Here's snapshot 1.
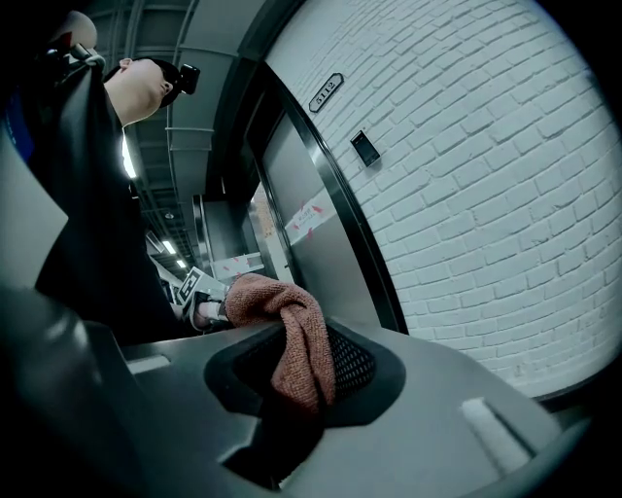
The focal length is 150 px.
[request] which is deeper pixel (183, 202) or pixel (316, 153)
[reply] pixel (183, 202)
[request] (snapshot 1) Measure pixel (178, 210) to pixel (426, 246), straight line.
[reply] 185.5 inches
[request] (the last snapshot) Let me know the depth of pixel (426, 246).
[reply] 17.0 inches
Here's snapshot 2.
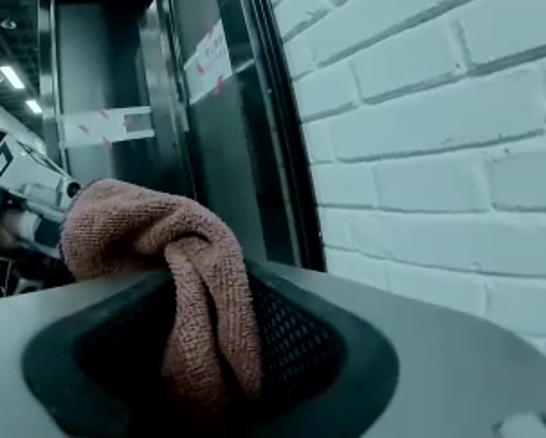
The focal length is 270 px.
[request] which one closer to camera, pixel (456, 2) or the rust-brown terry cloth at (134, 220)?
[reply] the rust-brown terry cloth at (134, 220)
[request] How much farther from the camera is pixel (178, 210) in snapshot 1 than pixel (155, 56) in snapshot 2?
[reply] 44.8 inches
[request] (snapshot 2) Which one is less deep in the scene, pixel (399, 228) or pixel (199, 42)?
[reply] pixel (399, 228)
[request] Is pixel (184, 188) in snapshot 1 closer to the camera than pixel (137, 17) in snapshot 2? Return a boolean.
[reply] false
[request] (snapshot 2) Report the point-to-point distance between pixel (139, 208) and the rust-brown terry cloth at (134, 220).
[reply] 0.2 inches
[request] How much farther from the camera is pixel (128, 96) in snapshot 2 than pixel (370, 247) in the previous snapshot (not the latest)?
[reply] 50.2 inches
